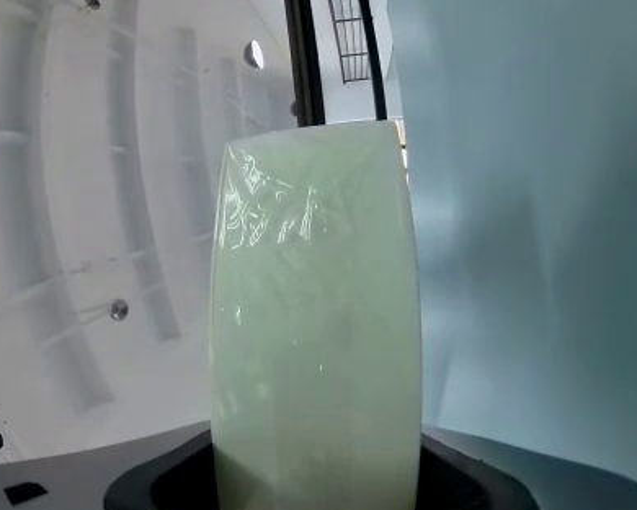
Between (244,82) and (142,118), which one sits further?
(244,82)

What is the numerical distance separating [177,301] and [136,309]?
0.770m

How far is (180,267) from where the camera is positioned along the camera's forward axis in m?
3.599

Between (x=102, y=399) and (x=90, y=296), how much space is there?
1135 millimetres

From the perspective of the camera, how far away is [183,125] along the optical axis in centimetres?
381.8

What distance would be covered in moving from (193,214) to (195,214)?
0.039 m

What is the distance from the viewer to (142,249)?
2.971 m

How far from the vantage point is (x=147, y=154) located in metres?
3.141

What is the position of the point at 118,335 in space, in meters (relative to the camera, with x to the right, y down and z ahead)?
(-2.351, 0.851, 2.298)

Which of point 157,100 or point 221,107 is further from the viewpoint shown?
point 221,107

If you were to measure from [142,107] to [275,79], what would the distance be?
3.826 meters

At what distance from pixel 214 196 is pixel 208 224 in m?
0.585

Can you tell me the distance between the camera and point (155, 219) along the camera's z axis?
3251 mm

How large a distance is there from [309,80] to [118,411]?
342.2cm

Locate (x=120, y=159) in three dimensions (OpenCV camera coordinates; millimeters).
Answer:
(-2593, -1372, 2740)

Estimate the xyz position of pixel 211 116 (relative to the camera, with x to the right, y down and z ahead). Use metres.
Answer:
(-2.046, -2.756, 4.444)

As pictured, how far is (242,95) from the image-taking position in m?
5.265

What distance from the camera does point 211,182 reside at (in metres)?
4.467

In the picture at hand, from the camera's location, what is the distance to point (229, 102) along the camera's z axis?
486.9cm

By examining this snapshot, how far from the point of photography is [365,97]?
703.7 cm
